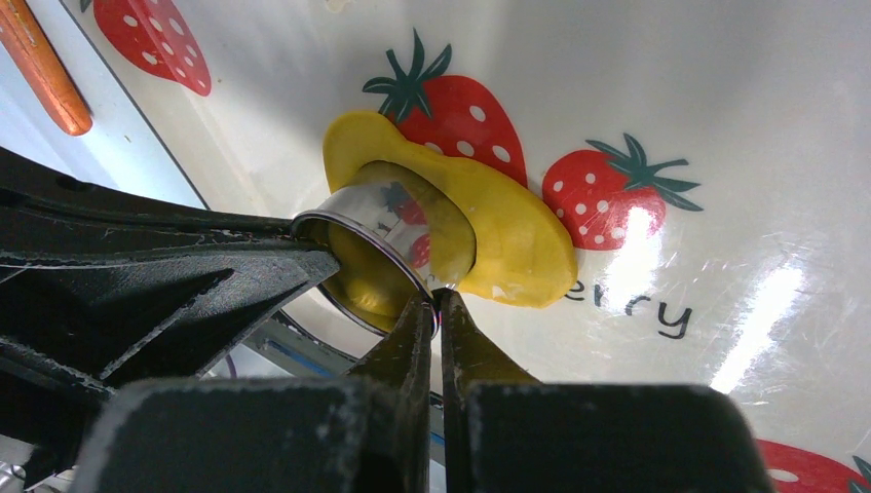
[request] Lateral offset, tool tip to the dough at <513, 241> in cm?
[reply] Right: 2.4 cm
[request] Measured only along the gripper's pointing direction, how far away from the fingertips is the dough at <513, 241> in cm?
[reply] 0.9 cm
